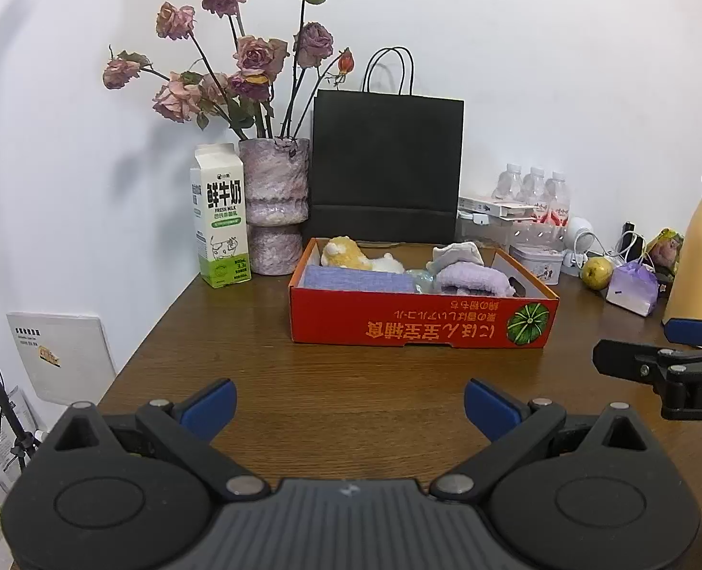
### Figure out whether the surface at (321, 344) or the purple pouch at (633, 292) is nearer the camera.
the surface at (321, 344)

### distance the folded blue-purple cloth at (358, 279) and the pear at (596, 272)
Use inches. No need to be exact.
20 inches

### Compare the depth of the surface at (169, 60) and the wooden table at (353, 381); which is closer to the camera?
the wooden table at (353, 381)

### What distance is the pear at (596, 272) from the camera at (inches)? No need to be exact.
23 inches

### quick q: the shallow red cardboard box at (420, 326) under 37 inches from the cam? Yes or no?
yes

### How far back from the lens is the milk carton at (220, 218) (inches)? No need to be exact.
21 inches

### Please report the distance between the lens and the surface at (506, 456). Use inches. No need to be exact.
3 inches

